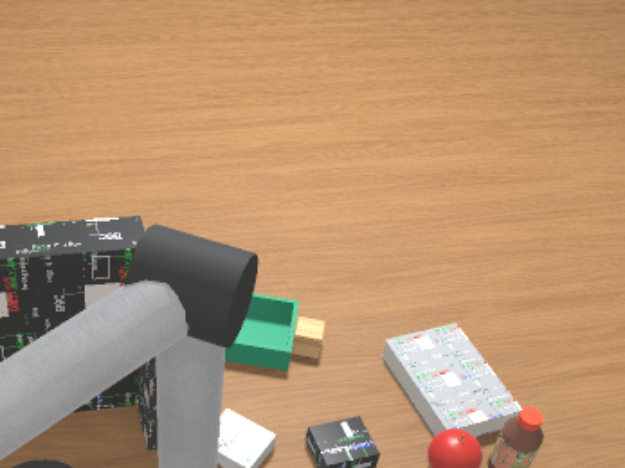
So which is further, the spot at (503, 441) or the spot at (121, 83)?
The more distant is the spot at (121, 83).
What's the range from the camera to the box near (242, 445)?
It's roughly 1.20 meters from the lens.
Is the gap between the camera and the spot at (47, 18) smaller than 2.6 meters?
Yep.
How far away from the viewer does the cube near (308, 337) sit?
1.36 meters.
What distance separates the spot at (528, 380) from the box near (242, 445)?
Around 0.47 meters, point to point.
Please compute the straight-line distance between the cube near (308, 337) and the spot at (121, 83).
They're about 0.82 meters apart.
